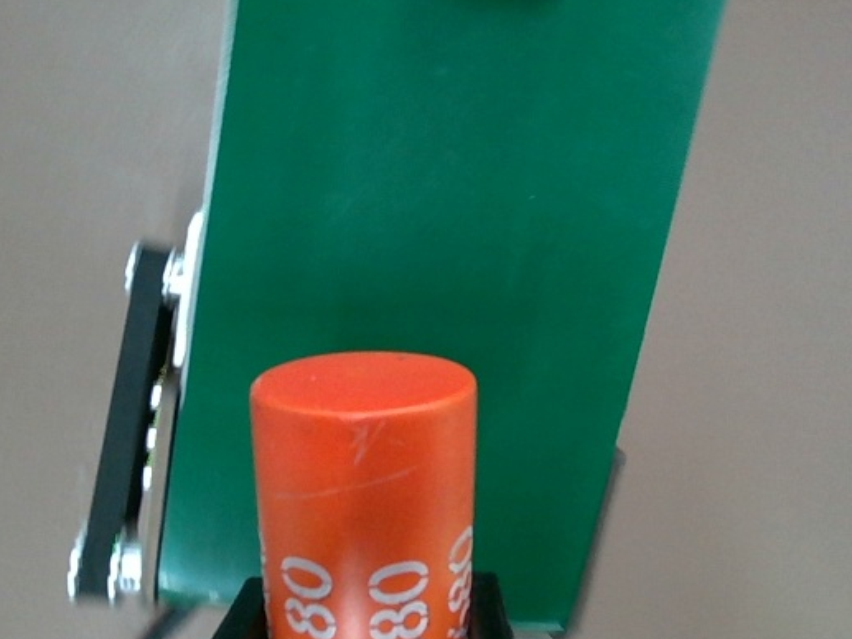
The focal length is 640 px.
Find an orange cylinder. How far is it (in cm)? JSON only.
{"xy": [368, 542], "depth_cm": 11.8}
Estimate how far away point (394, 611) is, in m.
0.122
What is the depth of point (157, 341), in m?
0.221
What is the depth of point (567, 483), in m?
0.228
